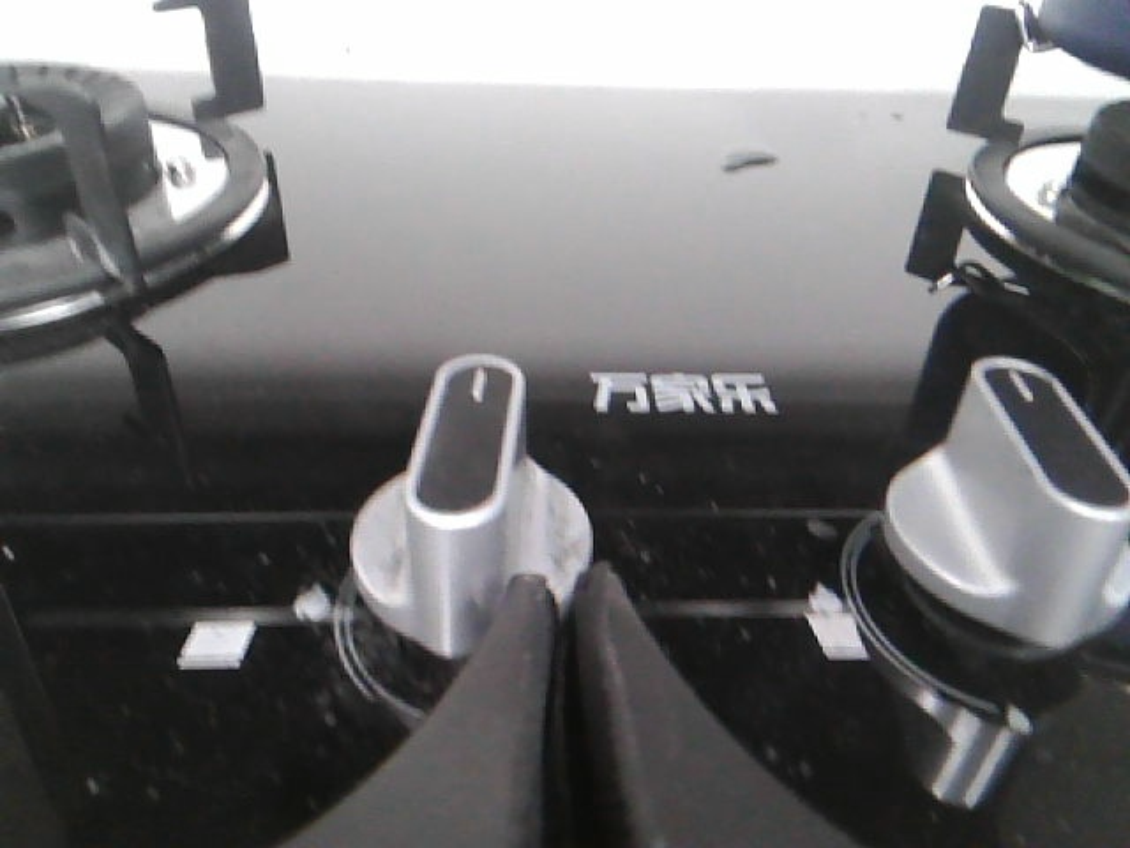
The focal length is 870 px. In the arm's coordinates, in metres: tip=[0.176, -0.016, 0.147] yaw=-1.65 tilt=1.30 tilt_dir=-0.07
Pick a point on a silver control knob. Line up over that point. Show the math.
Silver control knob: at (472, 516)
Spot straight below the gripper: (557, 803)
Error right in the image ≈ -0.014 m
Error up in the image ≈ 0.023 m
Image right, in the arm's axes = (cos(yaw), sin(yaw)) = (cos(-1.65), sin(-1.65)) = (-0.079, -0.997)
Image up, in the arm's axes = (-sin(yaw), cos(yaw)) = (0.997, -0.079)
Move = error right * image right + error up * image up = -0.014 * (-0.079, -0.997) + 0.023 * (0.997, -0.079) = (0.024, 0.012) m
Goal = tip + move = (0.176, -0.016) + (0.024, 0.012) = (0.200, -0.004) m
Distance to move = sqrt(0.024^2 + 0.012^2) = 0.027 m
Lined up before moving (within 0.02 m)? 0.027 >= 0.02, so no
